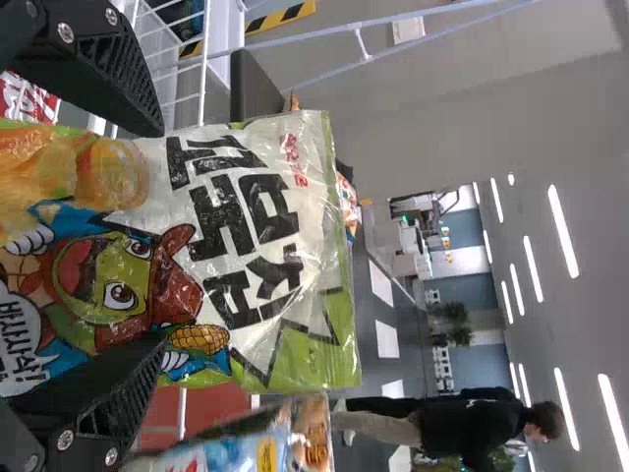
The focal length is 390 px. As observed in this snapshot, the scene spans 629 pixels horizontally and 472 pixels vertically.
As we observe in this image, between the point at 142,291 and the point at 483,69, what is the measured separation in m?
1.483

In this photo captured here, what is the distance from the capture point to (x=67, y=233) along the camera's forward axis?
16.4 cm

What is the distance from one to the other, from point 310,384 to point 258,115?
3.193 ft

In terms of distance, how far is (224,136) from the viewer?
21.1 centimetres

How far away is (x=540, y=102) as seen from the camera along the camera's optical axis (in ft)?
4.619

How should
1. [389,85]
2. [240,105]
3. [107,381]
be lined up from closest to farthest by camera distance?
[107,381] < [240,105] < [389,85]

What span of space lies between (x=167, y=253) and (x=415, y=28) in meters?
1.520

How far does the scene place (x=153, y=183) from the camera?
0.180 metres

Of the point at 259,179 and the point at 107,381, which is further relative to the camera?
the point at 259,179

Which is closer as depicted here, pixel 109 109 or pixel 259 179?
pixel 109 109

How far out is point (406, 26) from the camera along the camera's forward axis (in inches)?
56.02

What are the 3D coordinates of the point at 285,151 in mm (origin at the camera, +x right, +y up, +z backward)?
(-19, 46, -216)

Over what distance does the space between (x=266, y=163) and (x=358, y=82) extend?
53.64 inches

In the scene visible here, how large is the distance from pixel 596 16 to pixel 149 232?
5.304 feet

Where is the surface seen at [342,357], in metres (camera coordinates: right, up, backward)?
(0.011, -0.057, -0.178)

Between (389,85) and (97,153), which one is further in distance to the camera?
(389,85)

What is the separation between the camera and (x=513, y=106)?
1427 millimetres

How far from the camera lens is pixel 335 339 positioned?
0.181m

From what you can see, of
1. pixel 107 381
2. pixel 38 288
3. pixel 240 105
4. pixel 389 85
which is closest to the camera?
pixel 107 381

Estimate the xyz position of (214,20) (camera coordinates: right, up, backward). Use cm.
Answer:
(-39.9, 82.2, -147.4)

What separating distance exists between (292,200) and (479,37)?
4.778 ft

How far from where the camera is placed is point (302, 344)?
0.176m

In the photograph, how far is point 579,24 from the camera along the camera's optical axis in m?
1.262
